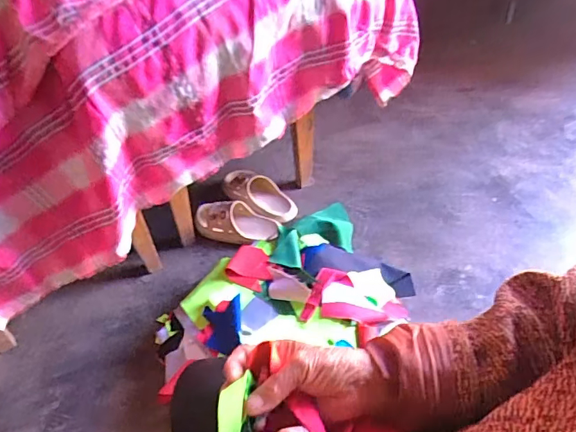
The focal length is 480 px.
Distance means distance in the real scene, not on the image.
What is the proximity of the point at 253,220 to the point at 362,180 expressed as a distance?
314 millimetres

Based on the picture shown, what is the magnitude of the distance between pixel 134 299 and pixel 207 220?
255mm

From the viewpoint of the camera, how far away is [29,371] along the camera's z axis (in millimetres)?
917

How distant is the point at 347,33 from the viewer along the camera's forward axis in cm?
84.5

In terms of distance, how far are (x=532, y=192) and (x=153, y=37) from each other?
3.159ft

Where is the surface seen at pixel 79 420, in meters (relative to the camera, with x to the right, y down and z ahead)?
(-0.390, 0.382, 0.842)

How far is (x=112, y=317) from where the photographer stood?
99.5 cm

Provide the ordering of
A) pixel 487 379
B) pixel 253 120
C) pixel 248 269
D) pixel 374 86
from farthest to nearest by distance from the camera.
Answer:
1. pixel 374 86
2. pixel 248 269
3. pixel 253 120
4. pixel 487 379

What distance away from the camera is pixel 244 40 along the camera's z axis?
735 millimetres

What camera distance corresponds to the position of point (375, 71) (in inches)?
43.49

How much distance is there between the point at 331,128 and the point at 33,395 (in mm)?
996

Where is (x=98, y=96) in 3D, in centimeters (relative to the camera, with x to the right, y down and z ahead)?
(-27.3, -16.9, 69.4)

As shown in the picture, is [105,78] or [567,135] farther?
[567,135]

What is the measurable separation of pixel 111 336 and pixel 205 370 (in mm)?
587

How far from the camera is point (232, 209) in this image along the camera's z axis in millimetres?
1139

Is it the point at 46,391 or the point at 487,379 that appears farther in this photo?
the point at 46,391

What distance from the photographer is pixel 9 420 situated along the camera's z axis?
2.770 ft

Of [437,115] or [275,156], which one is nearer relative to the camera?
[275,156]

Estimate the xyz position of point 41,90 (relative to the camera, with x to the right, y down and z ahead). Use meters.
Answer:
(-0.350, -0.175, 0.683)

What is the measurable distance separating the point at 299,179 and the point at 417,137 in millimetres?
347

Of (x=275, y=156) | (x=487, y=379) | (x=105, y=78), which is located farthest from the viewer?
(x=275, y=156)

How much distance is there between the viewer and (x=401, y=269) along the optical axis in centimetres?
105.1

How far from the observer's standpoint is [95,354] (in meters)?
0.940
